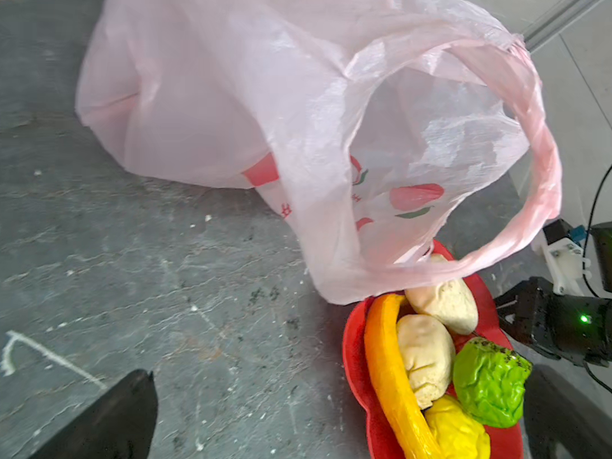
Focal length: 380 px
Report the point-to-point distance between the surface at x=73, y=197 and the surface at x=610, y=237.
0.465 m.

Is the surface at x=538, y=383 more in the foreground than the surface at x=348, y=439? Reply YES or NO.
YES.

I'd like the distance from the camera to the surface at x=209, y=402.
0.322 m.

